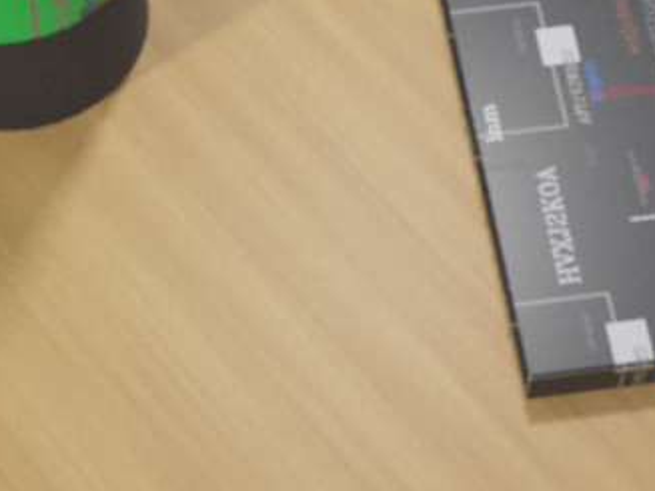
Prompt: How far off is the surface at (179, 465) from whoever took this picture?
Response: 62.6 cm

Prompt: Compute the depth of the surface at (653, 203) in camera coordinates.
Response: 65.6 cm

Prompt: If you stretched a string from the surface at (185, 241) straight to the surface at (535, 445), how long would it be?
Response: 10.7 cm

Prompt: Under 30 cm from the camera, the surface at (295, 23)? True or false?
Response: false

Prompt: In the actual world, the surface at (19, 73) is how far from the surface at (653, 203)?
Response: 16.9 cm

